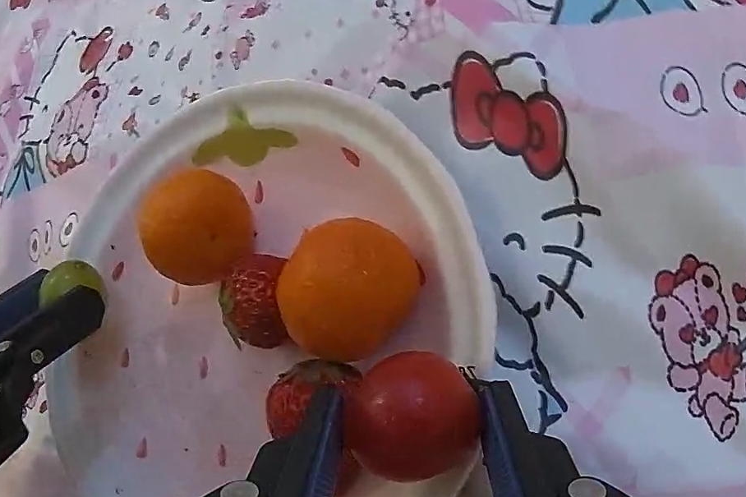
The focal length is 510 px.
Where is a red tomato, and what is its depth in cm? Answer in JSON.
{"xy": [413, 414], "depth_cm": 11.4}
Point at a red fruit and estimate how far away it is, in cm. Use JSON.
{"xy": [249, 306], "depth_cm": 15.8}
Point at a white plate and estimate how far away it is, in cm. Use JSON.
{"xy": [158, 411], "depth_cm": 19.2}
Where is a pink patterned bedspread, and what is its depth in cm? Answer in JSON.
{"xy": [728, 17], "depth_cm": 13.0}
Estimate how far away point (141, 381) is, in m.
0.20
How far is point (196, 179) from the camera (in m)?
0.17
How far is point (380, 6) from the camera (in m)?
0.18
